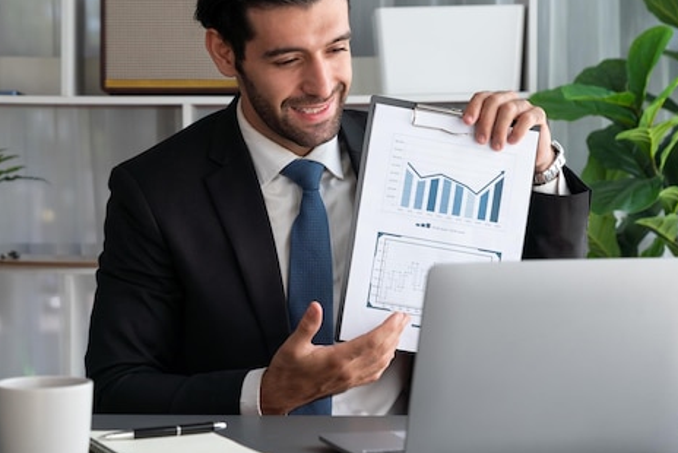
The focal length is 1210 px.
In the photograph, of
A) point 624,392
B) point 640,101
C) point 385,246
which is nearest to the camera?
point 624,392

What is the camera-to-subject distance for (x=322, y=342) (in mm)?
1781

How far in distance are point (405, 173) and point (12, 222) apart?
2.14m

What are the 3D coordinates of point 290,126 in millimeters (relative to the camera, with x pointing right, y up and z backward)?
(-75, 153, -1846)

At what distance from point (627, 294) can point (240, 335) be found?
2.65 ft

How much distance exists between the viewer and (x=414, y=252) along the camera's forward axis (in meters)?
1.62

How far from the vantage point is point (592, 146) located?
3.09 m

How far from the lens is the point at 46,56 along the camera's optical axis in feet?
11.4

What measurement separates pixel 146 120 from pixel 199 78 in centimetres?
42

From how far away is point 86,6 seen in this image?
3425 millimetres

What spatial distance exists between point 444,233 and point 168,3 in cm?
170

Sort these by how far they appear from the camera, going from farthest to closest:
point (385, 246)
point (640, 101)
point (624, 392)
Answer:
point (640, 101), point (385, 246), point (624, 392)

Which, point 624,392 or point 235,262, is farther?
point 235,262

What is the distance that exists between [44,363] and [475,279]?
2659 millimetres

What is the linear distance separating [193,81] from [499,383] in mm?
2152

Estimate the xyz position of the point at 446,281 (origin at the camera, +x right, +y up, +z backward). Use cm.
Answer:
(9, -5, -104)

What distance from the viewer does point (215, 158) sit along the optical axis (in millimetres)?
1879

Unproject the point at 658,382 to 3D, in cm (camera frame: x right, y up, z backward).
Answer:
(30, -15, -116)

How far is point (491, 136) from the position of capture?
1.63m

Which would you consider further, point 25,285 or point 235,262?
point 25,285

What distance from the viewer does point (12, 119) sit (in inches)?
137

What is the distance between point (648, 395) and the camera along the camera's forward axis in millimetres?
1156

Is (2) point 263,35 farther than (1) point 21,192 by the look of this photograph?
No
